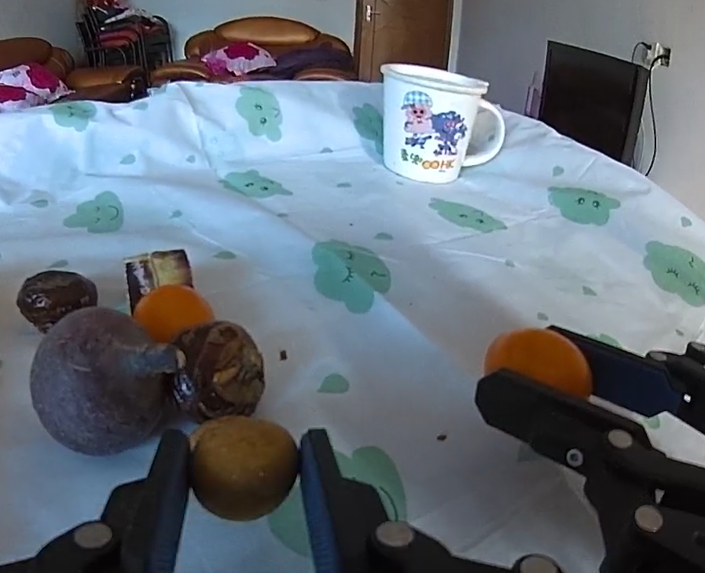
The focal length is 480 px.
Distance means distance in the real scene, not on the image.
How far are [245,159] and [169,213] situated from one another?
134 millimetres

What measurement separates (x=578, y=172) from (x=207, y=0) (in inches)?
173.60

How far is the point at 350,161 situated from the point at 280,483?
39.0cm

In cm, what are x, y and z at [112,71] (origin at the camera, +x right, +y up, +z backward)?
(-172.7, 170.1, -307.8)

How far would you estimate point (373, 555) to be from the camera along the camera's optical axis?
0.242 feet

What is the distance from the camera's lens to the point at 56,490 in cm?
12.8

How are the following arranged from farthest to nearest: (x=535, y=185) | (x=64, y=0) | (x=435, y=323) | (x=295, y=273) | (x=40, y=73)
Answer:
(x=64, y=0)
(x=40, y=73)
(x=535, y=185)
(x=295, y=273)
(x=435, y=323)

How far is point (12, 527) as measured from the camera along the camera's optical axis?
0.364 feet

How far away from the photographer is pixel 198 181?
0.364 metres

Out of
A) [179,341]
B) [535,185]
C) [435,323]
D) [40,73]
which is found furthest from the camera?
[40,73]

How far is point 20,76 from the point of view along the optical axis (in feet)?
7.405

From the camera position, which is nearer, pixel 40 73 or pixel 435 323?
pixel 435 323

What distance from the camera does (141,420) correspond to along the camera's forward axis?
0.136 meters

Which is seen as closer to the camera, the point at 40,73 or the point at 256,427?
the point at 256,427

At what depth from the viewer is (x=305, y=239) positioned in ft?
0.924

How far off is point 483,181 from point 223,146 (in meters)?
0.249

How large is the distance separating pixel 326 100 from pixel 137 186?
236 mm

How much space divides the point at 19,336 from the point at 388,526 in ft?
0.652

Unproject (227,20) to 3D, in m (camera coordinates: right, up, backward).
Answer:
(-1.011, 2.468, -3.835)

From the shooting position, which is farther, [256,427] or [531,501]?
[531,501]

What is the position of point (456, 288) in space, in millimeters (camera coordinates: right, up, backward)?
(60, -1, -274)

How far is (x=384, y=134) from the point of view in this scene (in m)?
0.447

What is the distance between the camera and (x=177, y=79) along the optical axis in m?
3.128
